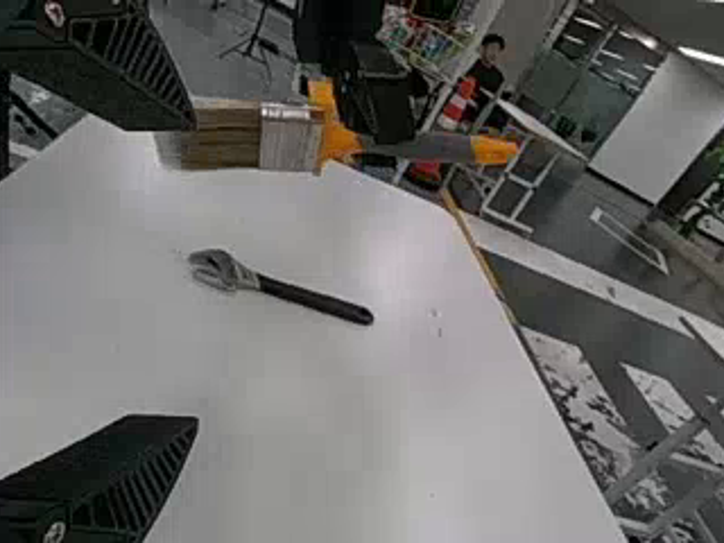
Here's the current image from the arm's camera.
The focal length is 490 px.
| the wrench at (311, 297) or point (598, 415) in front | The wrench at (311, 297). |
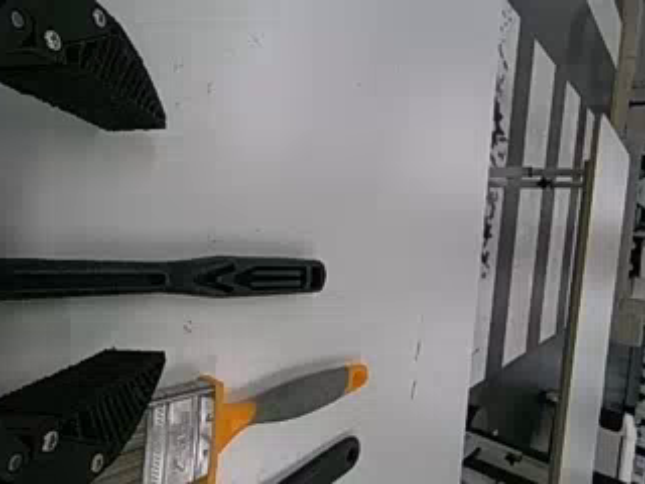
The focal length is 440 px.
| the black handle at (246, 275) or point (579, 327) in front | The black handle at (246, 275). |
